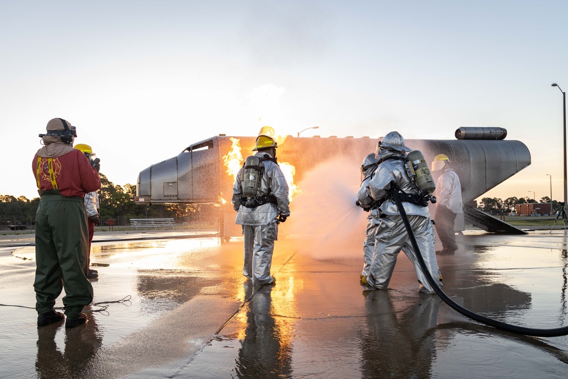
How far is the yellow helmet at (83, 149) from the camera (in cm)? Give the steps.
Opposite edges: (76, 144), (93, 153)
True size ≈ 33.3 cm
Size in pixels = √((93 − 76)² + (153 − 144)²) = 19 px
Focal length ≈ 440 px
Depth = focal length × true size / size in pixels = 440 × 33.3 / 19 = 771.2 cm
